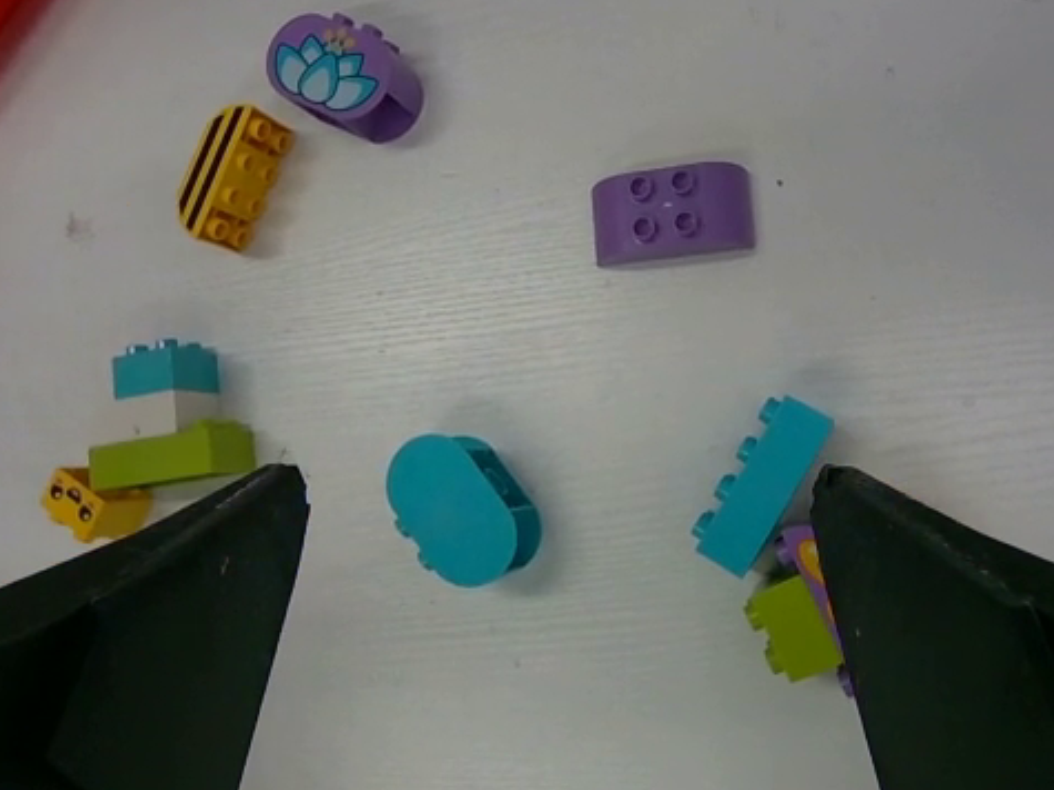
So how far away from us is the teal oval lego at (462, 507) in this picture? 330mm.
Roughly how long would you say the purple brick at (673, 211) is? 62mm.
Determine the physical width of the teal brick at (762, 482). 23mm.
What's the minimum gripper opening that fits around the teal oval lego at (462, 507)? 47mm.
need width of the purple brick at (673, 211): 34mm.
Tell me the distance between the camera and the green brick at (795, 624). 294mm.
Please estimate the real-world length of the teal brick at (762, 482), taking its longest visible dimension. 63mm.
